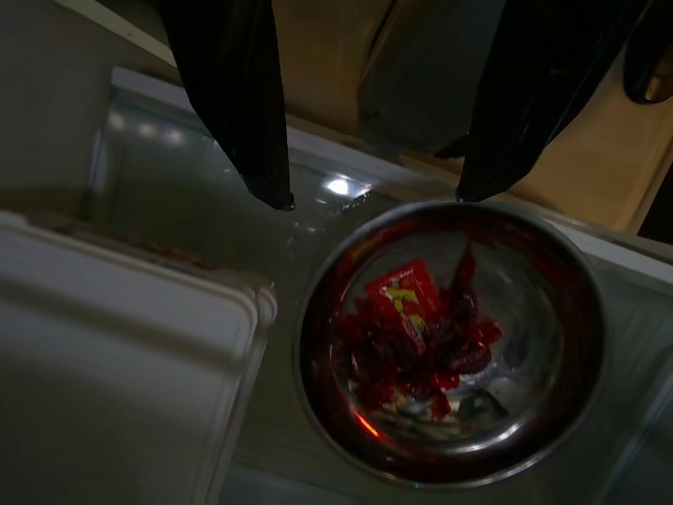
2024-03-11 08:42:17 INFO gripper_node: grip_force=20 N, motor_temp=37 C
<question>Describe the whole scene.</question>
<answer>The photo is dim and looks down on a glass surface with a pale edge, where a metal bowl holds dark red pieces and a red packet with yellow markings. A white, box-like object with rounded corners is on the left. Two black gripper fingers reach in from the top, with a tan surface behind them.</answer>
<question>how much further back is the spot at pixel (430, 345) compared to the spot at pixel (272, 154)
I need it in centimetres. Number only.</question>
<answer>27.2</answer>
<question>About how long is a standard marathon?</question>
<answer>A standard marathon is about 42.2 kilometres long.</answer>
<question>If you stretched a string from the spot at pixel (430, 345) straight to the steel bowl at (448, 342), how long would it be? I need it in centimetres. Number only.</question>
<answer>1.5</answer>
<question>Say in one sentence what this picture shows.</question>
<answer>A shiny metal bowl holding dark red pieces and a small red packet sits on a glass surface, with black gripper fingers above it.</answer>
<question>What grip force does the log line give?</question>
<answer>20 N</answer>
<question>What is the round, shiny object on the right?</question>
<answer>A metal bowl</answer>
